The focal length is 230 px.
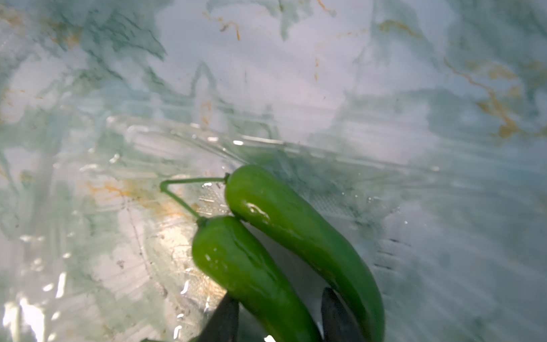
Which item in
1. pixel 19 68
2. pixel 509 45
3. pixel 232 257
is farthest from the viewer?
pixel 19 68

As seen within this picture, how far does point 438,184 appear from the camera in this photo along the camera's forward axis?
10.4 centimetres

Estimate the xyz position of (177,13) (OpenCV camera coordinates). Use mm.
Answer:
(-50, -77, 118)

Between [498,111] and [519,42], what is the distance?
0.03 m

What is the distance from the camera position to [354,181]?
10.8 cm

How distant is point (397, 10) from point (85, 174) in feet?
0.58

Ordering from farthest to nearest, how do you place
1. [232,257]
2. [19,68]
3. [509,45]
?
[19,68] > [509,45] > [232,257]

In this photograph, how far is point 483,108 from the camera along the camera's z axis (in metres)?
0.10

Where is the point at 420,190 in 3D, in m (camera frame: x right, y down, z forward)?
(0.068, 0.008, 0.105)

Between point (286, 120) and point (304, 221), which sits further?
point (286, 120)

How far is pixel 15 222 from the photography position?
0.409ft

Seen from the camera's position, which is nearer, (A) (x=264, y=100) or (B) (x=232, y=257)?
(B) (x=232, y=257)

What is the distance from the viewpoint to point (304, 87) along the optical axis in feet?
0.36

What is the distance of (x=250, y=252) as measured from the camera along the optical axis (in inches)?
3.29

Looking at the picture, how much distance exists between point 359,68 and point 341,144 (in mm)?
35

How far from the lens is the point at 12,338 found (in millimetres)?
124

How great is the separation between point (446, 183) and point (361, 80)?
59 mm

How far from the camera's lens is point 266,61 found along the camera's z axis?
0.370ft

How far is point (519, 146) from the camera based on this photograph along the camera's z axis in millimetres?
101

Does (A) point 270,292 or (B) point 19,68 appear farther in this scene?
(B) point 19,68

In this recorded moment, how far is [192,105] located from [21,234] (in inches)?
4.66

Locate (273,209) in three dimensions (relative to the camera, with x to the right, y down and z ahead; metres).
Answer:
(0.000, 0.014, 0.085)

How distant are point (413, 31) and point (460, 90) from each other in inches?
1.31
